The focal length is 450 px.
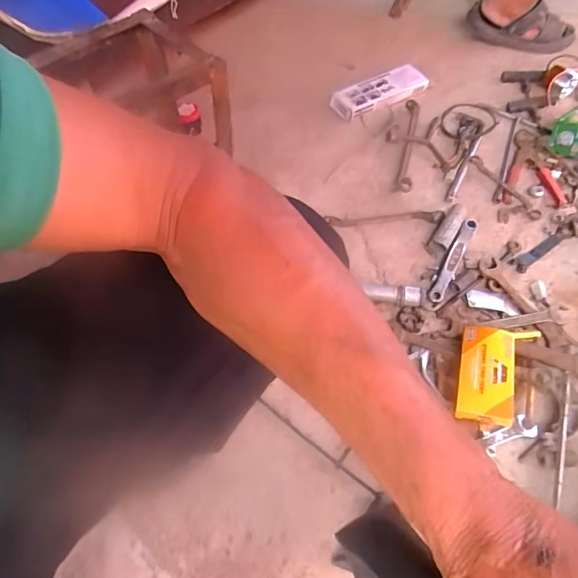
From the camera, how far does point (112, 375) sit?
392 millimetres

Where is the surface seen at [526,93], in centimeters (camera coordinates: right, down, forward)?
(53.7, -44.2, 104.4)

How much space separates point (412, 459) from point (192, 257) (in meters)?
0.15

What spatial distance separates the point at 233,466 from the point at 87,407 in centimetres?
29.8

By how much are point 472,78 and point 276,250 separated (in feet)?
3.58

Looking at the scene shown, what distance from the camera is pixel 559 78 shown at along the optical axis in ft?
3.26

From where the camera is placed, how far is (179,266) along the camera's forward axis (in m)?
0.27

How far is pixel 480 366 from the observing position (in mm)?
656

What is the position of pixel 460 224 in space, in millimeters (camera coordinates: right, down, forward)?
(308, -116, 823)

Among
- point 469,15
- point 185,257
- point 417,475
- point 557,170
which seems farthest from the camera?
point 469,15

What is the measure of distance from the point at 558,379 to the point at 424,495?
58.5 centimetres

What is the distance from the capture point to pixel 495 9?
42.20 inches

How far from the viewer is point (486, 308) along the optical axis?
75.9cm

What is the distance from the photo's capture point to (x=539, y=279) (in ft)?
2.59

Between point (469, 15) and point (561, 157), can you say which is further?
point (469, 15)

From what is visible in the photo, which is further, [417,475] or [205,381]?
[205,381]

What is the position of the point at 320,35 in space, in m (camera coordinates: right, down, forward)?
(0.085, -0.693, 1.246)

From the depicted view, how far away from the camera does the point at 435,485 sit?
0.633ft

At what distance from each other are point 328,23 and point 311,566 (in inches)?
49.96

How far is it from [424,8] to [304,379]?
51.84 inches

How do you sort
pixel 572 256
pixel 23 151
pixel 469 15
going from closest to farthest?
pixel 23 151, pixel 572 256, pixel 469 15

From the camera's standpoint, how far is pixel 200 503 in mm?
602

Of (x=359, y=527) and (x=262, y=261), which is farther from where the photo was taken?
(x=359, y=527)
